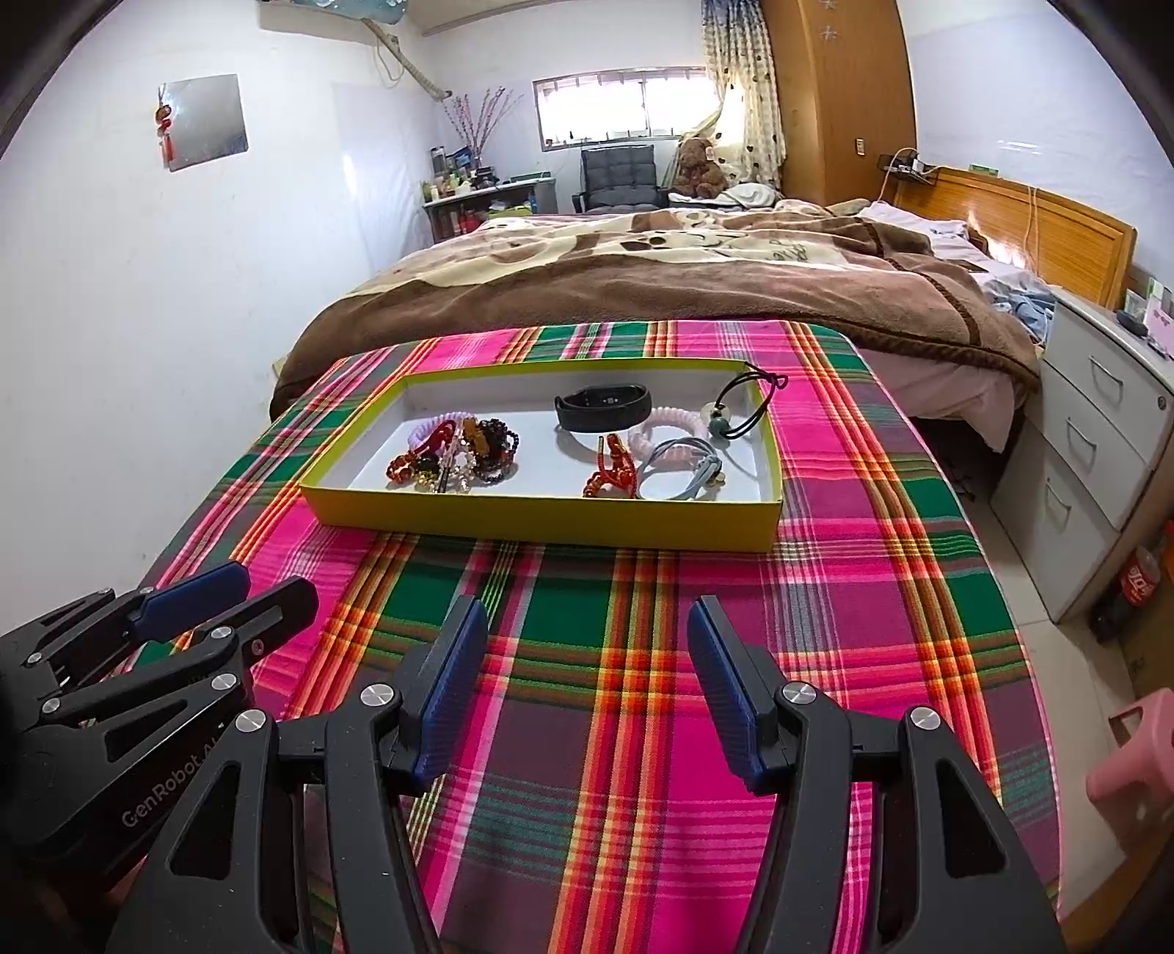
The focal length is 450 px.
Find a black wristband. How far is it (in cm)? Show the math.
Position in the image: (609, 409)
Endpoints: (557, 413), (652, 405)
Size in the image = √((652 - 557)² + (413 - 405)²) = 95 px
Actual size ≈ 6.1 cm
Distance from the camera = focal length · actual size / size in the image = 450 · 6.1 / 95 = 28.9 cm
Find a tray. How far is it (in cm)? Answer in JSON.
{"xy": [540, 505], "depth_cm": 21.1}
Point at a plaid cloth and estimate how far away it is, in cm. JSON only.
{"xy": [588, 816], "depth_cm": 12.8}
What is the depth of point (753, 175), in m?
2.146
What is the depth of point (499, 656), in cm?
18.5
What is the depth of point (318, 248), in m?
1.511
